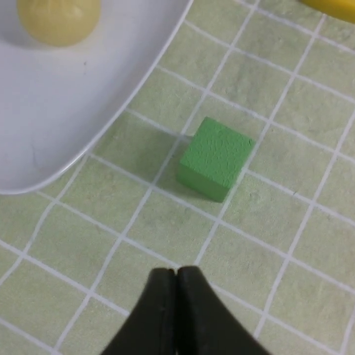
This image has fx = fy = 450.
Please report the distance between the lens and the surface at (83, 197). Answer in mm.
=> The surface at (83, 197) sits about 287 mm away.
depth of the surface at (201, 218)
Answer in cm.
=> 28.7 cm.
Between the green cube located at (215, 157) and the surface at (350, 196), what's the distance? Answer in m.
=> I get 0.100 m.
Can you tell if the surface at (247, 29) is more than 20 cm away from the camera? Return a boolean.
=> true
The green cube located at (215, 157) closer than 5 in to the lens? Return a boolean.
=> false
